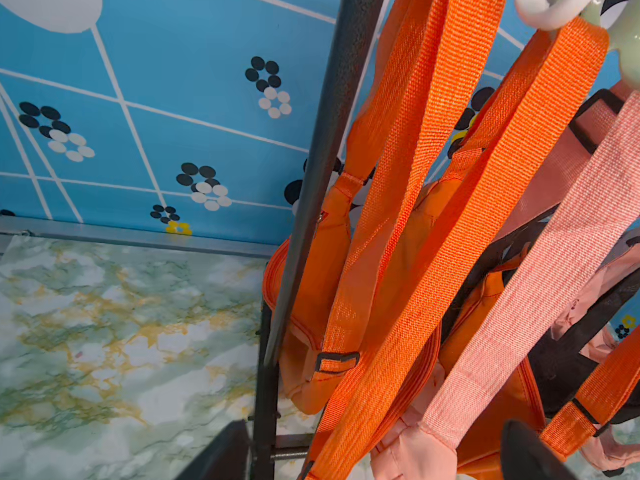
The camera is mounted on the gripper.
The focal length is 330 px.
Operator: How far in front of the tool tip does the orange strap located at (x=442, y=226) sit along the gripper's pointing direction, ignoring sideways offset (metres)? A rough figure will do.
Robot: 0.10 m
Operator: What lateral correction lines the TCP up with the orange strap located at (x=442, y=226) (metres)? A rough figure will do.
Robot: 0.04 m to the right
